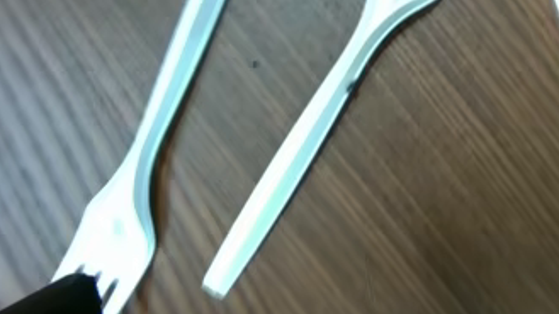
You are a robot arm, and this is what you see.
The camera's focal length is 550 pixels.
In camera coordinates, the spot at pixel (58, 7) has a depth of 0.198 m.
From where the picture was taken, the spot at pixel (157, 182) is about 0.195 m away.
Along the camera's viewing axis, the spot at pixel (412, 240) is 0.178 m out.
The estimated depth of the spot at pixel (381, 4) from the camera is 0.173 m.
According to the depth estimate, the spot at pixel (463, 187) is 0.174 m from the camera.
